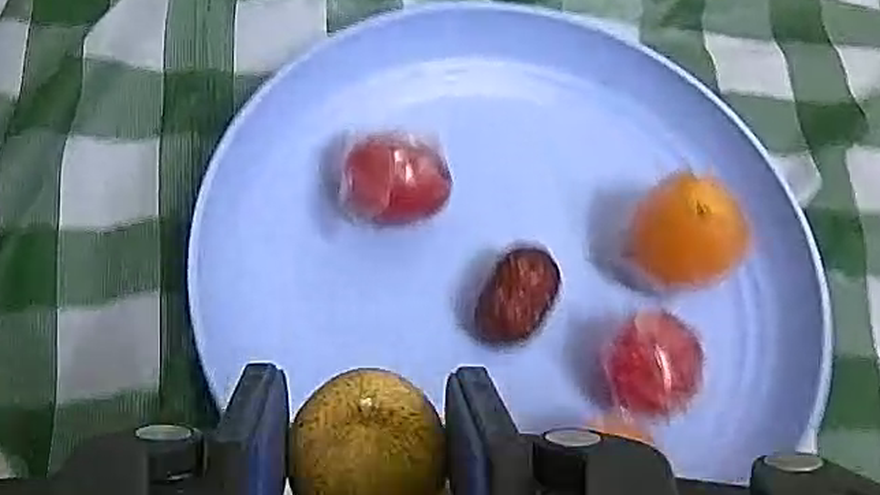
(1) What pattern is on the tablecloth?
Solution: The tablecloth has a green and white checked pattern.
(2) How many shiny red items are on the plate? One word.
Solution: Two
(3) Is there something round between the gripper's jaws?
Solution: Yes, a round yellowish item is between the jaws.
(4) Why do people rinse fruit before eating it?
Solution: Rinsing helps remove dirt, germs and residues from the fruit's surface.
(5) Not the length, the width: how wide is the thing at (686,229)? (Unit: cm)
Solution: approximately 3.9 centimetres
